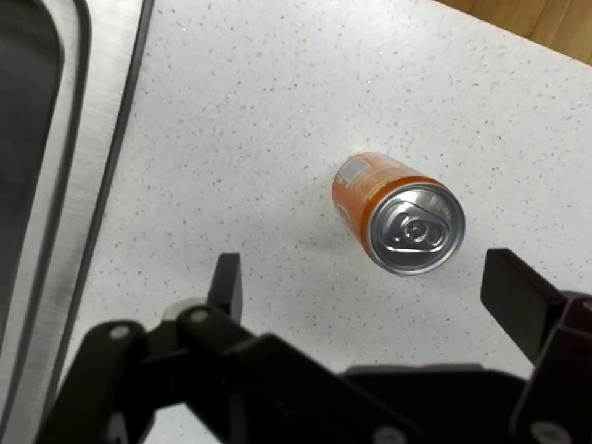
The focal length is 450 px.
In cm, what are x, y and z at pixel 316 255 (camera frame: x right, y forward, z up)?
(1.6, 35.9, -2.7)

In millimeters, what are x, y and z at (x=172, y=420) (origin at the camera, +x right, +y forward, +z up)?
(-108, 390, -173)

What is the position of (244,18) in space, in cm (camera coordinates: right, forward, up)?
(-3.5, 30.5, 13.7)

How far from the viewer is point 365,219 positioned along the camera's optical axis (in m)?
0.243

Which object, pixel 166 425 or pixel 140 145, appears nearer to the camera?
pixel 140 145

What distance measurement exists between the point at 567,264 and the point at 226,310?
1.169 ft

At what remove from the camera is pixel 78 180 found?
0.313 m

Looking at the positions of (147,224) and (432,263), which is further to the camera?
(147,224)

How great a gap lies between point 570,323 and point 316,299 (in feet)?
0.867

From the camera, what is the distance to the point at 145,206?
0.332 m

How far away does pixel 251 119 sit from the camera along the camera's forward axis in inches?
12.74

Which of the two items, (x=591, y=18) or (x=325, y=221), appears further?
(x=591, y=18)

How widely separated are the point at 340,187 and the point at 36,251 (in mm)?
230

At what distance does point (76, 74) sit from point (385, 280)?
275mm

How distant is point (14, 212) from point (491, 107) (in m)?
0.373

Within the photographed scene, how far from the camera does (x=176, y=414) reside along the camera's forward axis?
38.8cm

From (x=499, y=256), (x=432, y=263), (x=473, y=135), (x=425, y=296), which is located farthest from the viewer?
(x=425, y=296)

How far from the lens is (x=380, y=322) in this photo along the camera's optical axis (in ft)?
1.257

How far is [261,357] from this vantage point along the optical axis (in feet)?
0.303

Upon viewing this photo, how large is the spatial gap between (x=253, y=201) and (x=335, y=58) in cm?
11.8

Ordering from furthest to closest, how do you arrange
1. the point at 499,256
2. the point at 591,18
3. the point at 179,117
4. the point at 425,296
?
the point at 591,18, the point at 425,296, the point at 179,117, the point at 499,256

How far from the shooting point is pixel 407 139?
340mm

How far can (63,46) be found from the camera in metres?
0.293
